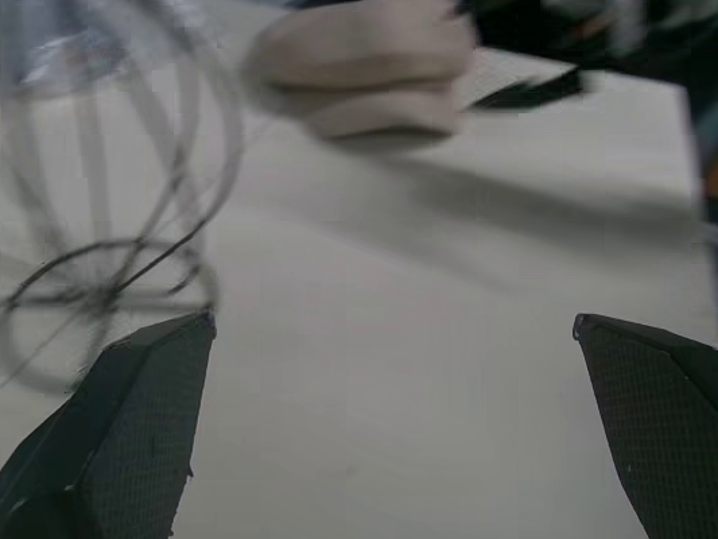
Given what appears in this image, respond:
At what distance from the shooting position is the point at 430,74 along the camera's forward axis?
0.497 meters

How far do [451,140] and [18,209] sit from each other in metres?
0.355

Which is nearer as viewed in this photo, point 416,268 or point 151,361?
point 151,361

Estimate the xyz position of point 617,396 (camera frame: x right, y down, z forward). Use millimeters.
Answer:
(43, 21, 89)

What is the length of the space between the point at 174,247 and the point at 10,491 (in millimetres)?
313

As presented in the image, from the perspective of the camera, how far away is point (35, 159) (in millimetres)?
410

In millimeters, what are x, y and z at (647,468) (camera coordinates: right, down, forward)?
(43, 30, 79)

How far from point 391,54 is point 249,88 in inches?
5.67

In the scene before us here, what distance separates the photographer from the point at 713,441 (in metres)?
0.066

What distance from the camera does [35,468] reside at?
0.184 ft

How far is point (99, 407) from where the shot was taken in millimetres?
63

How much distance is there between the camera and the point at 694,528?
0.224 ft

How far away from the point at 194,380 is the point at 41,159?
406mm

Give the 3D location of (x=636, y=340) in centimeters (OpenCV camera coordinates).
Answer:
(4.3, 1.1, 8.3)

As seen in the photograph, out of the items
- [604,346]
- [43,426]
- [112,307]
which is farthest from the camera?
[112,307]

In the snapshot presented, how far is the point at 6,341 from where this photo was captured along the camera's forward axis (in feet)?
0.941

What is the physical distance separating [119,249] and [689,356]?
1.118 feet

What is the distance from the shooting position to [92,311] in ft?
1.010

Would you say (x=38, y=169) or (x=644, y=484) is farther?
(x=38, y=169)

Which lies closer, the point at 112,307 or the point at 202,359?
the point at 202,359

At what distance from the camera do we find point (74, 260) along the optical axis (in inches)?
13.19

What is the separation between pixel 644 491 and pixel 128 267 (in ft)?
1.054

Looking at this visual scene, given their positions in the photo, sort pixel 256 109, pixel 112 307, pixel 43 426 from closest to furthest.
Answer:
1. pixel 43 426
2. pixel 112 307
3. pixel 256 109
